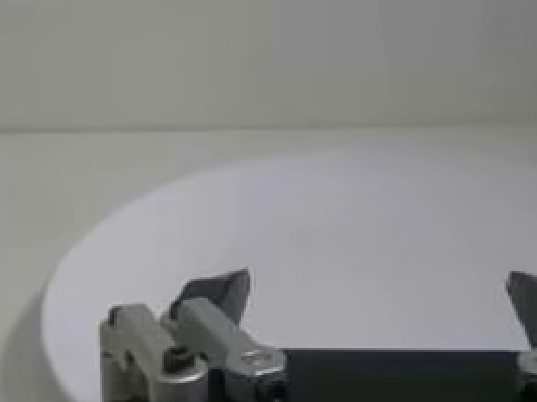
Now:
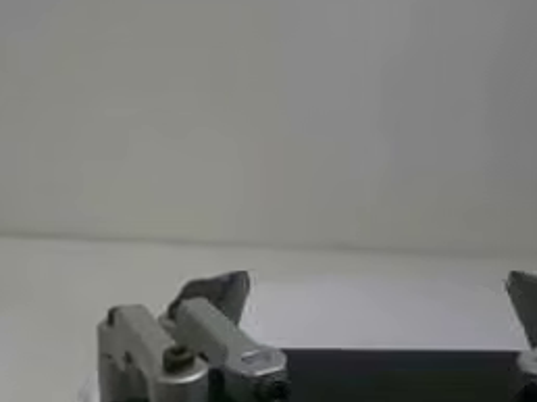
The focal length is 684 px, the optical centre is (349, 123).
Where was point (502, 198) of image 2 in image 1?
[475, 63]
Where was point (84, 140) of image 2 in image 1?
[30, 28]
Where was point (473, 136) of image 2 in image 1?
out of view
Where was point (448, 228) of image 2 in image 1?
[421, 96]
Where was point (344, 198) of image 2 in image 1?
[312, 73]
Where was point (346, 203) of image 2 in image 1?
[315, 77]
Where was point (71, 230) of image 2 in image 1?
[29, 123]
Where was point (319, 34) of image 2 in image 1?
out of view
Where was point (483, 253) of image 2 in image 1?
[458, 120]
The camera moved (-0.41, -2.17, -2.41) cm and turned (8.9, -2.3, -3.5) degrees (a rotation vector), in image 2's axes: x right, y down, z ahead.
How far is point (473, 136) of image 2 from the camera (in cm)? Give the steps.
In image 1: out of view, so can't triangulate
Depth ~ 64.3 cm
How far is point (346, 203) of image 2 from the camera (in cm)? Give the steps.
In image 1: (315, 77)
Lens distortion: small
Corrected for the turn = (315, 77) rotated by (-8.9, 2.3, 3.5) degrees = (342, 182)
Shift in y = 182 - 203 = -21 px
Pixels from centre = 182 - 123 = 59 px
Depth = (focal length * move down - pixels from centre * move ahead) / shift = (684 * (-2.17) - 59 * (-2.41)) / (-21) = (-1484.28 - (-142.19)) / (-21) = -1342.09 / (-21) = 63.9 cm
